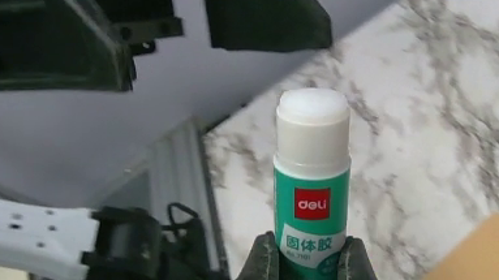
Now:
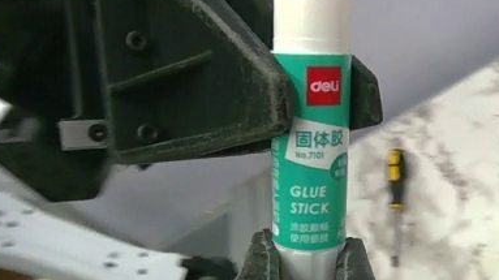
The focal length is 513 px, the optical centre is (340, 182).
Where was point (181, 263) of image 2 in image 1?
[92, 216]
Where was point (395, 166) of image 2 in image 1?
hidden
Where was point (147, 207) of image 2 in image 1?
[60, 171]
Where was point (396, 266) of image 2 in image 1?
hidden
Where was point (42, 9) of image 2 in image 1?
out of view
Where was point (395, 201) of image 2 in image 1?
hidden
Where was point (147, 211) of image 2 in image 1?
[61, 176]
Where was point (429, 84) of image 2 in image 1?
[339, 24]
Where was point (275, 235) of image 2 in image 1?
moved
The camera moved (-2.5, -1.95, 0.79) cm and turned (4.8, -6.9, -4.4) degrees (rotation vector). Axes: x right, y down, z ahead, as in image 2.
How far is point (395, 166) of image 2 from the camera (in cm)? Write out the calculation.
Same point in image 1: hidden, so can't triangulate
Depth ≈ 62.7 cm
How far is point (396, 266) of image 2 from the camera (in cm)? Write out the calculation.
Same point in image 1: hidden, so can't triangulate
Depth ≈ 56.5 cm
